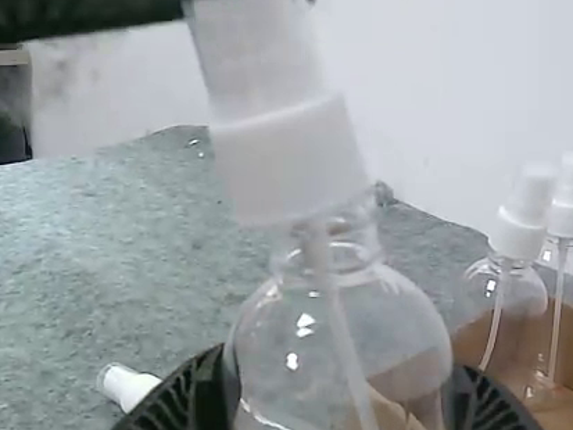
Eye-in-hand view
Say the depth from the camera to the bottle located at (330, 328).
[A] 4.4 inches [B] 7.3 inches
[A]
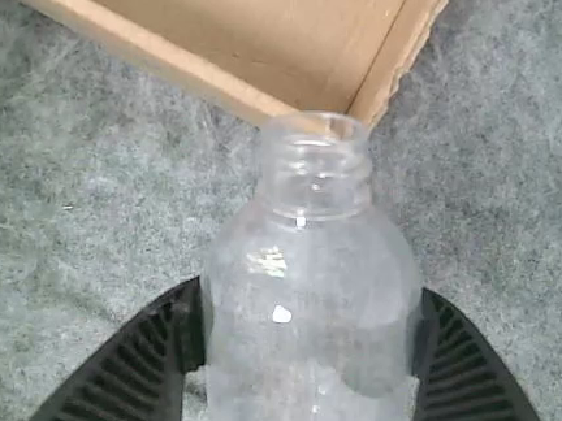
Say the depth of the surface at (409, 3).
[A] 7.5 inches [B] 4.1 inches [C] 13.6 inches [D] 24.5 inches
[A]
